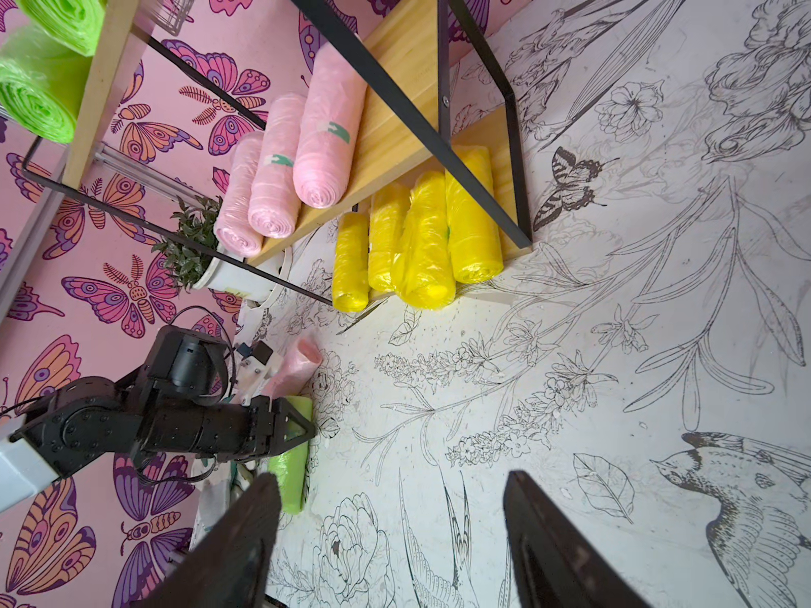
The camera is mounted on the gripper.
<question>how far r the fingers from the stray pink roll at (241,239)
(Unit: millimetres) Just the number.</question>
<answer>344</answer>
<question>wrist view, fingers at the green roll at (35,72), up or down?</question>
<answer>up</answer>
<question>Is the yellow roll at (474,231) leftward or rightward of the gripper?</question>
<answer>right</answer>
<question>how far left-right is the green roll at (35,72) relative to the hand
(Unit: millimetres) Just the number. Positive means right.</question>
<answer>-232</answer>
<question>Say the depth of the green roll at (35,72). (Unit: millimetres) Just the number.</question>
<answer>220</answer>
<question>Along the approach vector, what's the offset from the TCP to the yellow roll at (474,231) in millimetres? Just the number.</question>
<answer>278</answer>
